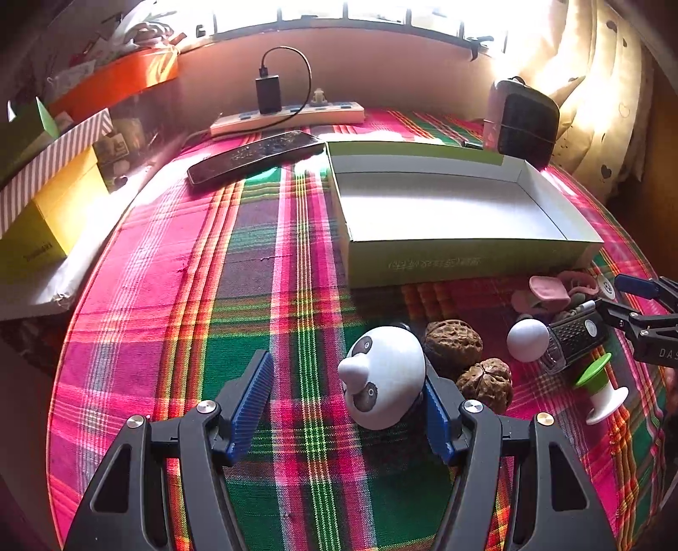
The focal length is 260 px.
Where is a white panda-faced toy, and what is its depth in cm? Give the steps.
Pixel: (382, 371)
Endpoints: (342, 387), (425, 367)
Size in pixels = √((425 − 342)² + (387 − 367)²) = 85 px
Real size ≈ 3.1 cm
Depth = focal length × real size ÷ size in pixels = 260 × 3.1 ÷ 85 = 9.5 cm
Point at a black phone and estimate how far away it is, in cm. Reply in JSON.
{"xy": [238, 163], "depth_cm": 24.3}
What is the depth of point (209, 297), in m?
0.15
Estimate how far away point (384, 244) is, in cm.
12.3
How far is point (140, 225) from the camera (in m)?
0.20
